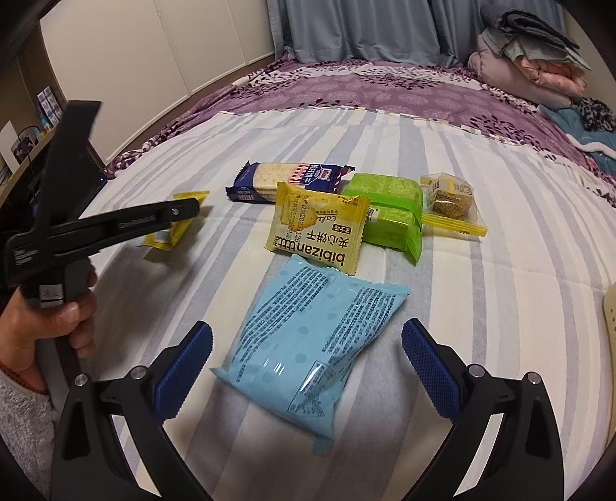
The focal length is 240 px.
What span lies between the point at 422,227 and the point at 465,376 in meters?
0.13

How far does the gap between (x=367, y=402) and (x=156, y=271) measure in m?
0.20

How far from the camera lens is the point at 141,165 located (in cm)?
41.3

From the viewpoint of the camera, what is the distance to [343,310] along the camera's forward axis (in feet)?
0.40

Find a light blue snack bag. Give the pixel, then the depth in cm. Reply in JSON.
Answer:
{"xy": [311, 346], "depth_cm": 10.3}

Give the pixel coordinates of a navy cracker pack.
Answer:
[285, 177]

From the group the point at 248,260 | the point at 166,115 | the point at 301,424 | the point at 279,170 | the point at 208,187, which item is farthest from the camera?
the point at 166,115

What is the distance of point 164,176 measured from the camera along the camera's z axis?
1.086 feet

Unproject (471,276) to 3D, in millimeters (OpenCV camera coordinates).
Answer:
(116, 16, 139)

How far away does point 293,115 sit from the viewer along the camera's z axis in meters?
0.52

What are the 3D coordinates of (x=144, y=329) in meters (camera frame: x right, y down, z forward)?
(-0.133, 0.061, 0.154)

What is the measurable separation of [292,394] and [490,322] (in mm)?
129

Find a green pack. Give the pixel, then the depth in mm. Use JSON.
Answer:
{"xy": [393, 210], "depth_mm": 158}

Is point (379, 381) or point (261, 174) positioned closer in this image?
point (379, 381)

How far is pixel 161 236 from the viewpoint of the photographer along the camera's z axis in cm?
18.4

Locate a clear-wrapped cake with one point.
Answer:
(449, 198)

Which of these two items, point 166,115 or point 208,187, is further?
point 166,115

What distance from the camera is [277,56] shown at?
101.9cm

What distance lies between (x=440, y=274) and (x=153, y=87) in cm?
92.9

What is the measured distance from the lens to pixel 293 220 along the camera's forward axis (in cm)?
16.7

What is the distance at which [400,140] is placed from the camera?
278mm
